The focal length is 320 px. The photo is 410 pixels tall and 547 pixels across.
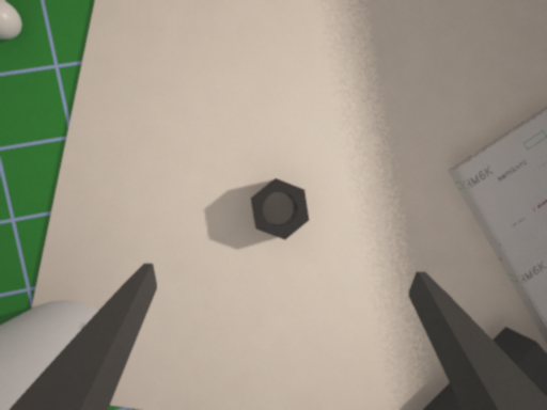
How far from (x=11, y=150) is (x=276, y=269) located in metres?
0.211

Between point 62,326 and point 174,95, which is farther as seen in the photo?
point 174,95

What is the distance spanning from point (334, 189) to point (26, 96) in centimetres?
23.6

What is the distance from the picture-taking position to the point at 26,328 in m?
0.183

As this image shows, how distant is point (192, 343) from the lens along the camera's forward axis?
0.242 metres

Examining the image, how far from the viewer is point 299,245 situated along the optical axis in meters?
0.248

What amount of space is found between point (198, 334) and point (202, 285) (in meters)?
0.038

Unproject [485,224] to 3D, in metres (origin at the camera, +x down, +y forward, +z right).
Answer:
(0.016, 0.254, 0.169)

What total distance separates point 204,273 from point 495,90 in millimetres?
276

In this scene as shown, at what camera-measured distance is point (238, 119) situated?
241mm

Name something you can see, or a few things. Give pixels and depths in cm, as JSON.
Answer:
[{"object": "nut", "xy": [297, 209], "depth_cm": 22.8}]

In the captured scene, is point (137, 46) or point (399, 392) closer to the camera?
point (137, 46)

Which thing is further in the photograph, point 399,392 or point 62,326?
point 399,392

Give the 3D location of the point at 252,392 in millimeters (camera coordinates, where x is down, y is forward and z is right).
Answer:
(145, 247, -16)

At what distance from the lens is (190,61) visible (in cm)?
23.7

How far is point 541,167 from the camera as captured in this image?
25.3 cm

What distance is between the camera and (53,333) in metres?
0.186

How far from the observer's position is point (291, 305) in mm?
248
